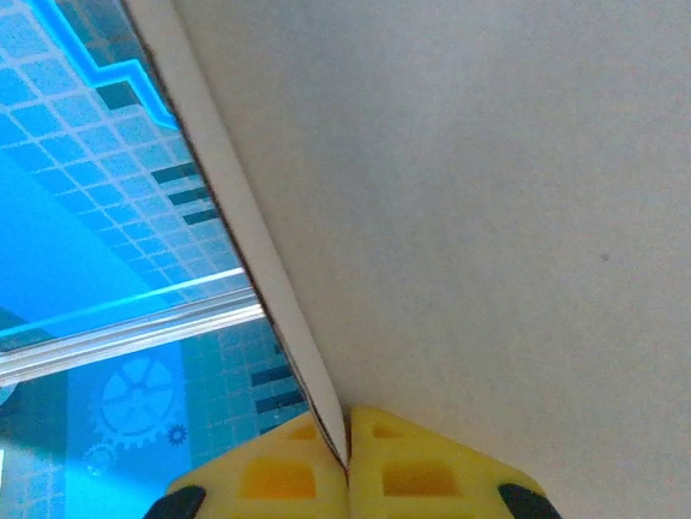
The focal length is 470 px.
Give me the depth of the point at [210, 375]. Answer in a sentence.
In this image, the depth of the point at [210, 375] is roughly 740 mm.

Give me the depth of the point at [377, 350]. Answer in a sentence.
In this image, the depth of the point at [377, 350] is roughly 89 mm.

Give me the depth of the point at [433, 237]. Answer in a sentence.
In this image, the depth of the point at [433, 237] is roughly 86 mm.

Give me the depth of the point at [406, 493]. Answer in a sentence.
In this image, the depth of the point at [406, 493] is roughly 70 mm.

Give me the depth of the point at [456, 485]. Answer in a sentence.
In this image, the depth of the point at [456, 485] is roughly 65 mm.

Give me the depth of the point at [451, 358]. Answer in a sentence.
In this image, the depth of the point at [451, 358] is roughly 94 mm.

